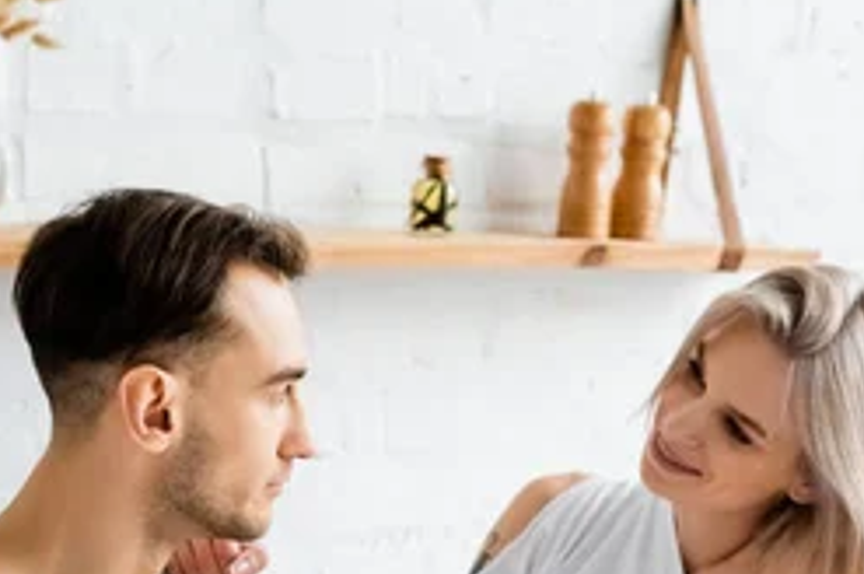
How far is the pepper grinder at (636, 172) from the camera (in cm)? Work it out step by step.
Edges: (648, 103), (633, 243)
Actual size ~ 14.7 cm
Size in the image = sqrt((648 - 633)**2 + (243 - 103)**2) = 141 px
Focal length ~ 2700 px
Depth = focal length * actual size / size in the image = 2700 * 14.7 / 141 = 281.5 cm
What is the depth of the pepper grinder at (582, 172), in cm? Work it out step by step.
Edges: (594, 98), (581, 243)
Actual size ~ 14.9 cm
Size in the image = sqrt((594 - 581)**2 + (243 - 98)**2) = 146 px
Depth = focal length * actual size / size in the image = 2700 * 14.9 / 146 = 275.5 cm
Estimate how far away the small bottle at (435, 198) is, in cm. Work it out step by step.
Edges: (431, 154), (431, 232)
Actual size ~ 7.7 cm
Size in the image = 232 - 154 = 78 px
Depth = focal length * actual size / size in the image = 2700 * 7.7 / 78 = 266.5 cm
